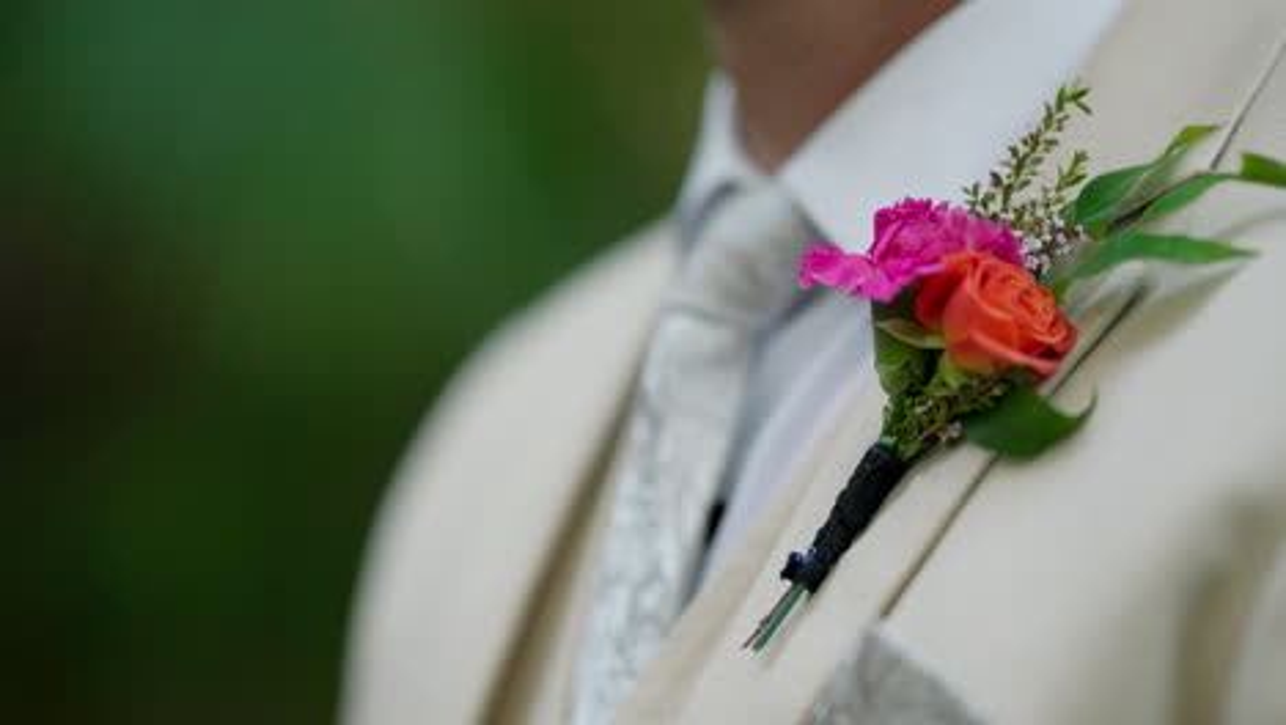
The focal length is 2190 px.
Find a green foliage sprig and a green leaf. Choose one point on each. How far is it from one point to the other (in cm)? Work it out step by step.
Green foliage sprig: pixel (1040, 199), depth ≈ 55.4 cm
Green leaf: pixel (1149, 251), depth ≈ 50.6 cm
Difference in the image plane ≈ 2.3 cm
Depth difference = 55.4 - 50.6 = 4.8 cm
Distance = √(difference in the image plane² + depth difference²) = √(2.3² + 4.8²) = 5.3 cm
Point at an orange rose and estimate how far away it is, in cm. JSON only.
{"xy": [993, 317], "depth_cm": 50.8}
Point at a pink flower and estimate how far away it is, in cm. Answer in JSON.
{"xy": [908, 248], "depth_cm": 51.6}
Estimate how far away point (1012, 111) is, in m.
0.608
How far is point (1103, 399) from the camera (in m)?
0.518
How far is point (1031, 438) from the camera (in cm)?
51.8
